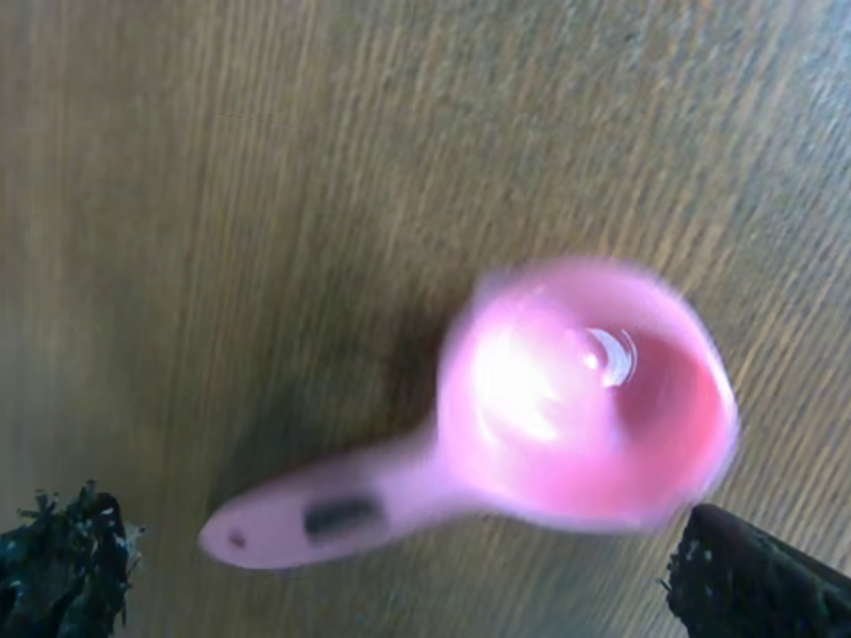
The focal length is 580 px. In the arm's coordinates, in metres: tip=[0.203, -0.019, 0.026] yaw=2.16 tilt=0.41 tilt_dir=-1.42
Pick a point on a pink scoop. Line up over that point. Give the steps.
Pink scoop: at (577, 440)
Spot straight below the gripper: (464, 441)
Offset right in the image ≈ 0.023 m
Offset up in the image ≈ 0.006 m
Image right, in the arm's axes = (cos(yaw), sin(yaw)) = (cos(2.16), sin(2.16)) = (-0.556, 0.831)
Image up, in the arm's axes = (-sin(yaw), cos(yaw)) = (-0.831, -0.556)
Move = offset right · image right + offset up · image up = 0.023 · (-0.556, 0.831) + 0.006 · (-0.831, -0.556) = (-0.018, 0.016) m
Goal = tip + move = (0.203, -0.019) + (-0.018, 0.016) = (0.185, -0.003) m
Length of the move = √((-0.018)² + 0.016²) = 0.024 m
Lined up before moving (within 0.02 m)? 0.024 ≥ 0.02, so no
